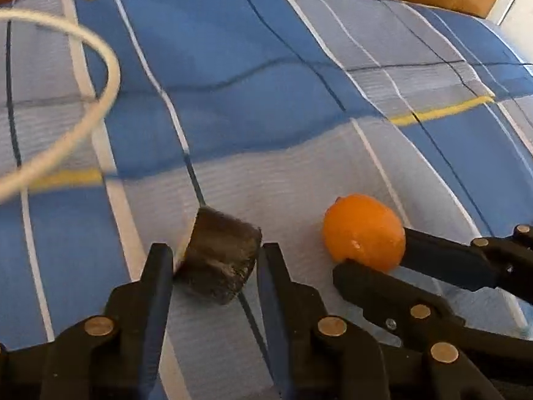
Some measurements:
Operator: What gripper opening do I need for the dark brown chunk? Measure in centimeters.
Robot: 2.3 cm
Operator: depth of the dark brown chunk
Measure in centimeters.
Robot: 11.8 cm
